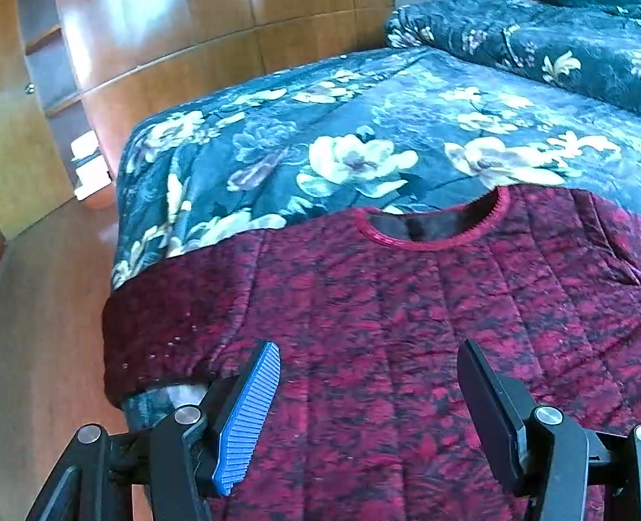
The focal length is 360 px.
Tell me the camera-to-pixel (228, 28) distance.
~67.2 inches
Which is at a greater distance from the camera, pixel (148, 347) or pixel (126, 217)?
pixel (126, 217)
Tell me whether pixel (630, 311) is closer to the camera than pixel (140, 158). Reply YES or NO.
YES
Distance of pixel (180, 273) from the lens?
~14.1 inches
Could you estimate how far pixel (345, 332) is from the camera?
~10.7 inches
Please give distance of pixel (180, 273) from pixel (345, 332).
~7.6 inches
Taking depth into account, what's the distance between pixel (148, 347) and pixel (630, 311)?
~17.0 inches
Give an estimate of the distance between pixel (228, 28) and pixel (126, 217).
~68.9 inches
